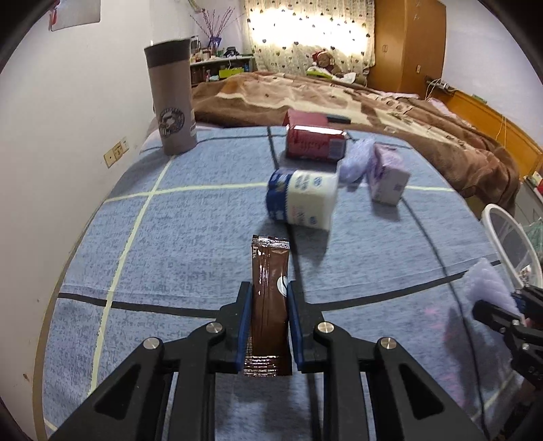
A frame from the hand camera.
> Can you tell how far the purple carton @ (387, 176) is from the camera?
20.0 centimeters
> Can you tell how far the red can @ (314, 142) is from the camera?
25.4 centimeters
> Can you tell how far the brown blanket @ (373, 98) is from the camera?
97.4 centimeters
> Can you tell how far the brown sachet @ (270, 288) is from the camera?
11.7 centimeters
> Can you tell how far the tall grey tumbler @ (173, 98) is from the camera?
23.9 centimeters
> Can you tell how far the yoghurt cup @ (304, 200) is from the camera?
16.3 centimeters
